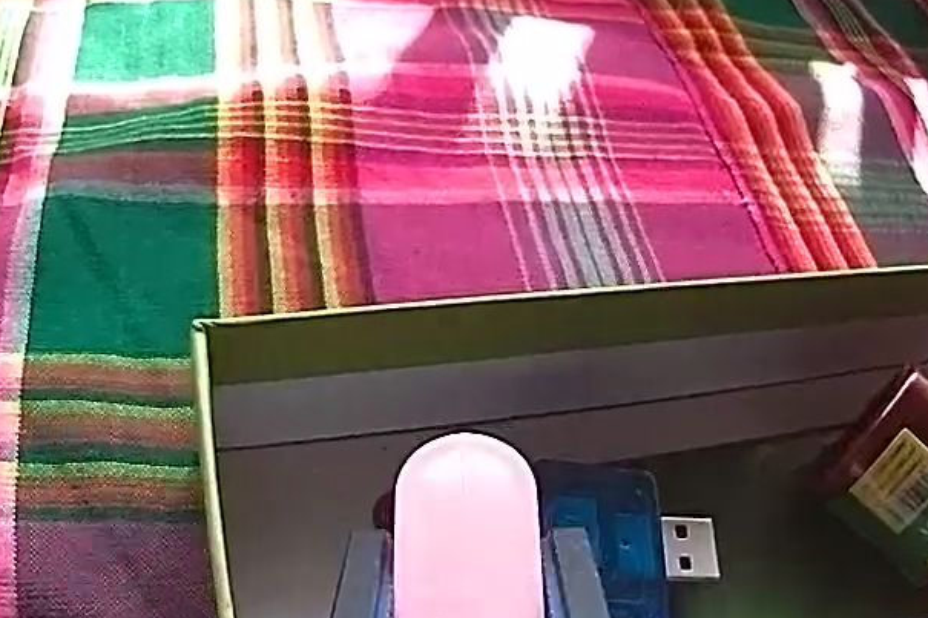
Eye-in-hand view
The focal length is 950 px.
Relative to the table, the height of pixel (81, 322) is 0.0 in.
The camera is 5.7 in above the table.
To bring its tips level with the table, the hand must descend 0.9 in.
